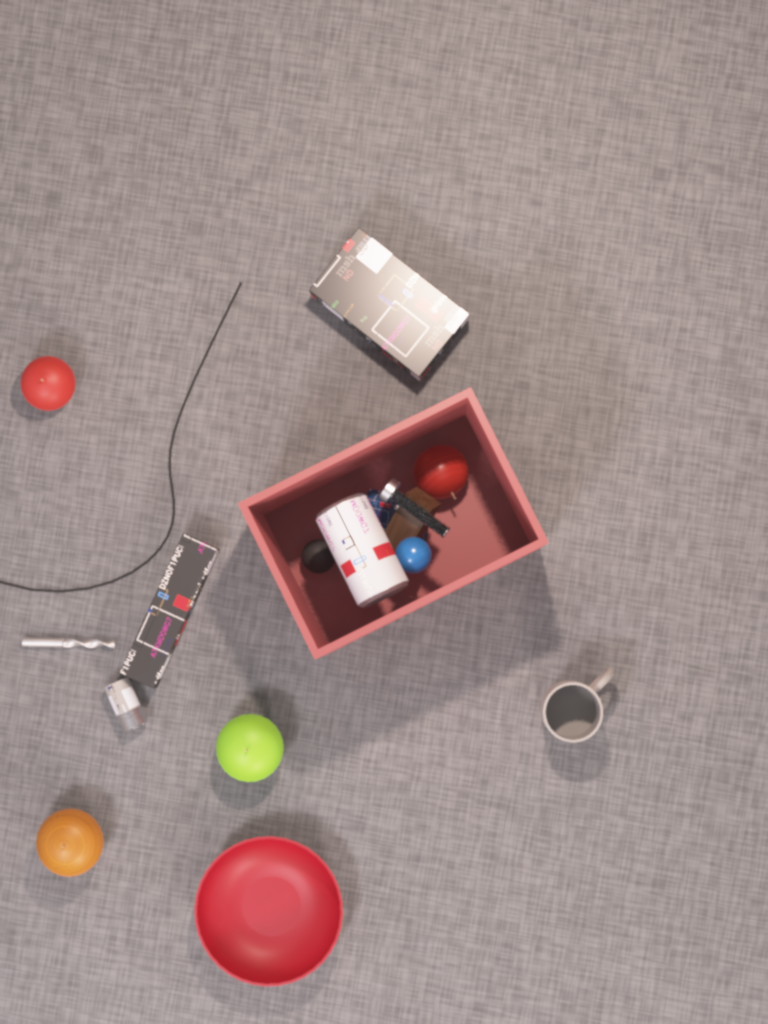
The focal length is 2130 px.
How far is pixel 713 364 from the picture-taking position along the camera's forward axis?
2668mm

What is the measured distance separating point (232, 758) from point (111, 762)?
0.573 ft

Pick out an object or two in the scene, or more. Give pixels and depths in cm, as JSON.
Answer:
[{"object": "can", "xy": [362, 550], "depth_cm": 247.8}, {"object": "bolt", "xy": [412, 507], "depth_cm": 251.5}]

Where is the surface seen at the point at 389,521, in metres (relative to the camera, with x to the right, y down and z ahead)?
(0.007, 0.012, 2.581)

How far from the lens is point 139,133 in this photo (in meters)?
2.702

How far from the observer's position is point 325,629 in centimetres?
266.4

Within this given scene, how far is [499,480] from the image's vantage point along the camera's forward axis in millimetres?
2653

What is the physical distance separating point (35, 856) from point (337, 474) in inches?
24.02

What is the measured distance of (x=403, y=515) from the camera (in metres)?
2.538

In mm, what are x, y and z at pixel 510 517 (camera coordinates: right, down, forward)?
(158, 7, 2664)

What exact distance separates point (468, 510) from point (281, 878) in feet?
1.685

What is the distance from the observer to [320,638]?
8.479ft

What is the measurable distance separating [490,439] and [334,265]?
33.4cm

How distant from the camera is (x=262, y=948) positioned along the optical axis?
2.645 metres

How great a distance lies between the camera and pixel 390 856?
8.701ft
